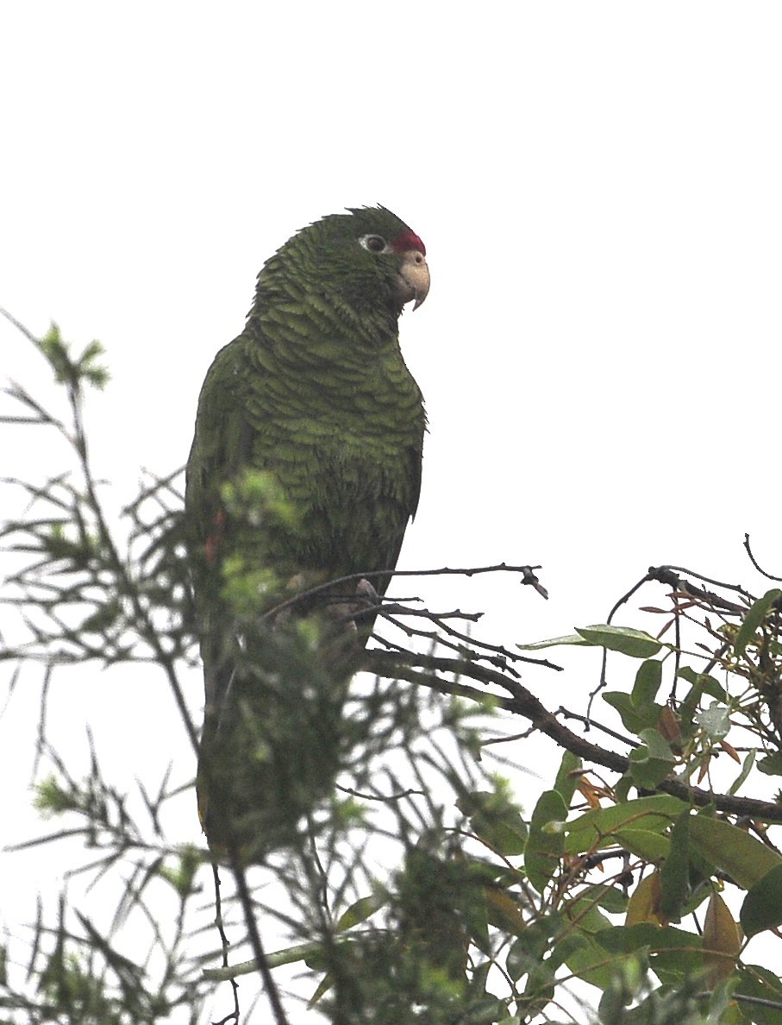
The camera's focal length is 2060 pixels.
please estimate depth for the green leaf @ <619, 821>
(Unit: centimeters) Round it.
100 centimeters
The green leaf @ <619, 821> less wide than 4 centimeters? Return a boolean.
true
